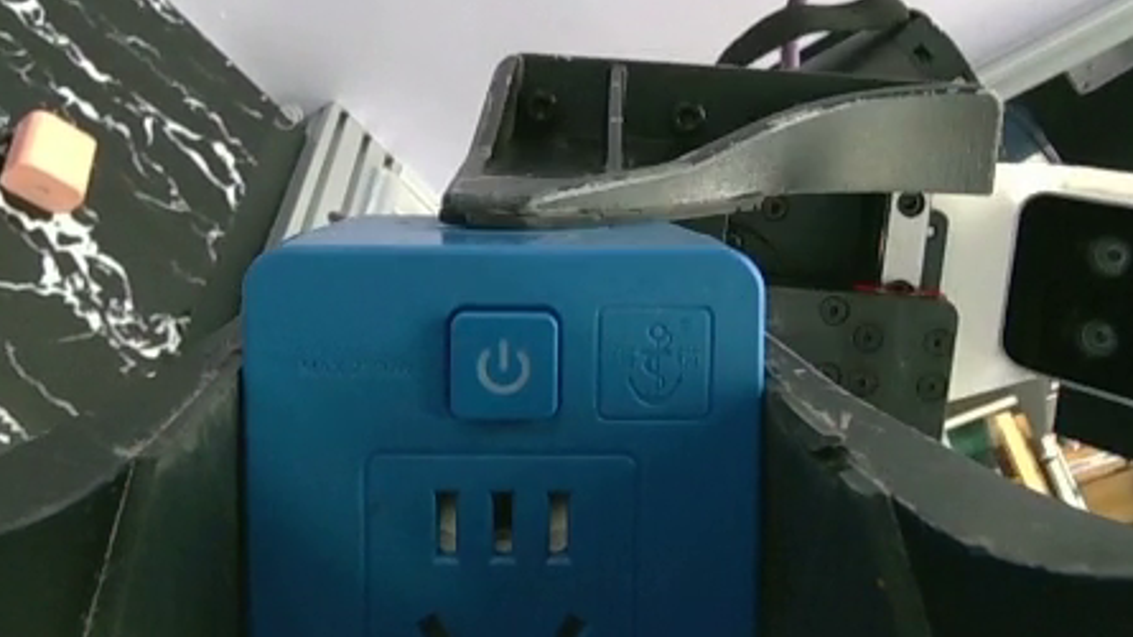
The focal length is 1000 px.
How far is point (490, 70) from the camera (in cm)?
84.3
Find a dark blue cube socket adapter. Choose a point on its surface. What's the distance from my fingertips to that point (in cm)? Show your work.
Where the fingertips would meet: pixel (507, 332), depth: about 14.9 cm
Dark blue cube socket adapter: pixel (502, 424), depth: about 10.8 cm
Ahead = object depth - fingertip depth = 10.8 - 14.9 = -4.1 cm
Right of the fingertips: about 0.0 cm
Down from the fingertips: about 0.5 cm
Distance = sqrt(ahead^2 + right^2 + down^2) = sqrt((-4.1)^2 + 0.0^2 + 0.5^2) = 4.1 cm
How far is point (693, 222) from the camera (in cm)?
21.2
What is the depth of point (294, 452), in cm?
10.9
